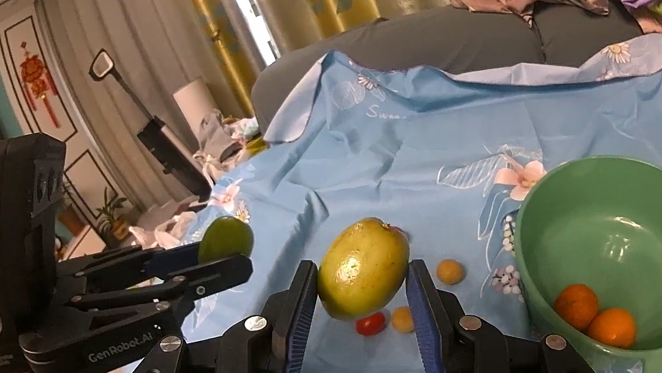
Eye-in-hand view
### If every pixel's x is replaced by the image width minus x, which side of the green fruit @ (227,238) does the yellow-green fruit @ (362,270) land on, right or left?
left

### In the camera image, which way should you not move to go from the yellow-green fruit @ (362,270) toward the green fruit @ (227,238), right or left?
right

